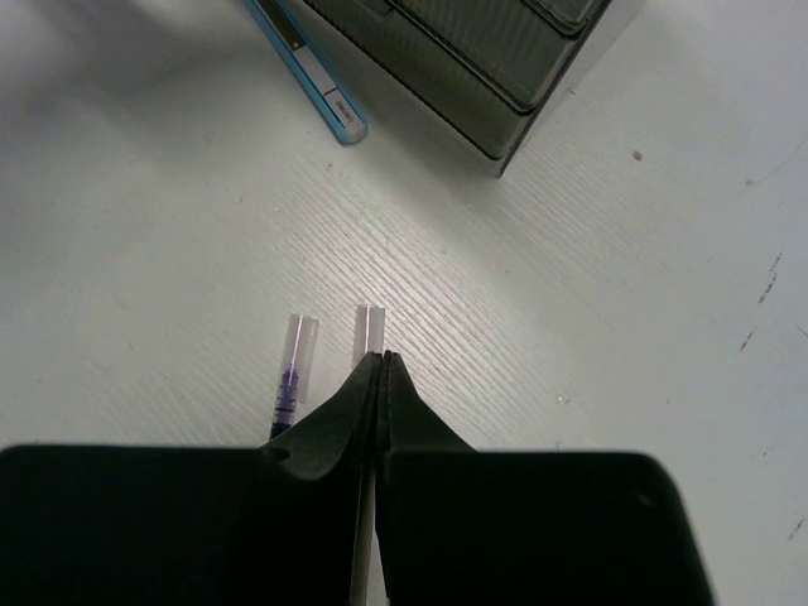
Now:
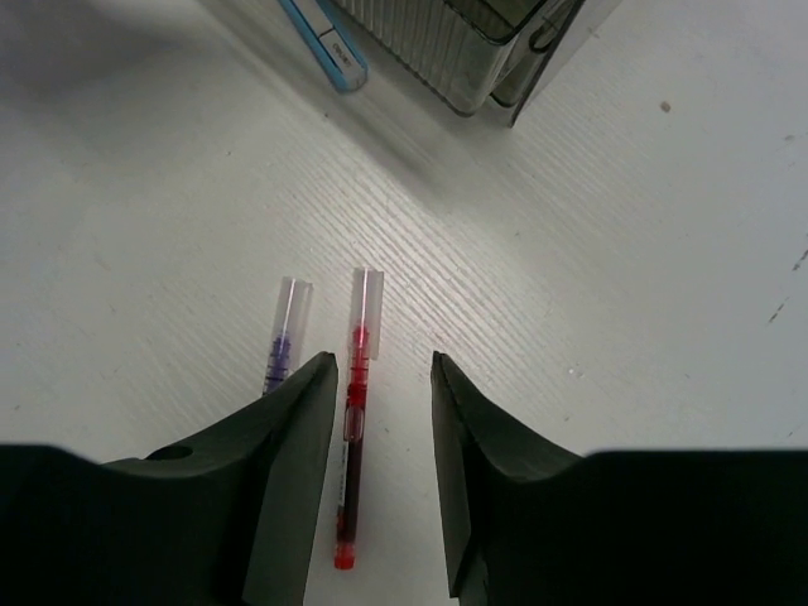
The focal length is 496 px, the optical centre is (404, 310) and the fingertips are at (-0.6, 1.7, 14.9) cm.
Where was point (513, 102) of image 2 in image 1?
[500, 156]
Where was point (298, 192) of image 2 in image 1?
[304, 235]
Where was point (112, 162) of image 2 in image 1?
[132, 208]
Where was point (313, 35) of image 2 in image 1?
[318, 94]
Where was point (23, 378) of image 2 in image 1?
[44, 412]
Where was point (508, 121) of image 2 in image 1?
[497, 172]
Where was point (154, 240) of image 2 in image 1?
[170, 280]
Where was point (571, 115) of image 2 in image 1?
[553, 163]
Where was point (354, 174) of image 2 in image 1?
[355, 219]
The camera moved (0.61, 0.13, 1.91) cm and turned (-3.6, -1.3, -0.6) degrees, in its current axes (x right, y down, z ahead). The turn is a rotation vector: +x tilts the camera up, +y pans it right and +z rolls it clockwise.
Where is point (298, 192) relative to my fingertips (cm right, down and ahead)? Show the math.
In image 1: (304, 235)
Lens distortion: small
Corrected for the turn = (304, 235) rotated by (3.6, 1.3, 0.6) degrees = (316, 202)
Disparity in x = 316 − 298 = 18 px
Pixels from centre = 316 − 404 = -88 px
Depth = (focal length × move right − pixels from centre × move ahead) / disparity = (496 × 0.61 − (-88) × 1.91) / 18 = (302.56 − (-168.08)) / 18 = 470.64 / 18 = 26.1 cm
Right of the camera = (x − centre x) × depth / focal length = (298 − 404) × 26.1 / 496 = -5.6 cm
Down from the camera = (y − centre y) × depth / focal length = (192 − 310) × 26.1 / 496 = -6.2 cm
From the fingertips = (right, down, depth) − fingertips = (-5.6, -6.2, 26.1) − (-0.6, 1.7, 14.9) = (-5.0, -7.9, 11.2) cm
Is that point where the fingertips would close? no
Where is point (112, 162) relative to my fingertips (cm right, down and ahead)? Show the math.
In image 1: (132, 208)
Lens distortion: small
Corrected for the turn = (132, 208) rotated by (3.6, 1.3, 0.6) degrees = (144, 174)
Disparity in x = 144 − 112 = 32 px
Pixels from centre = 144 − 404 = -260 px
Depth = (focal length × move right − pixels from centre × move ahead) / disparity = (496 × 0.61 − (-260) × 1.91) / 32 = (302.56 − (-496.6)) / 32 = 799.16 / 32 = 25.0 cm
Right of the camera ≈ -14.9 cm
Down from the camera ≈ -7.6 cm
From the fingertips = (right, down, depth) − fingertips = (-14.9, -7.6, 25.0) − (-0.6, 1.7, 14.9) = (-14.3, -9.3, 10.1) cm
Is that point where the fingertips would close? no
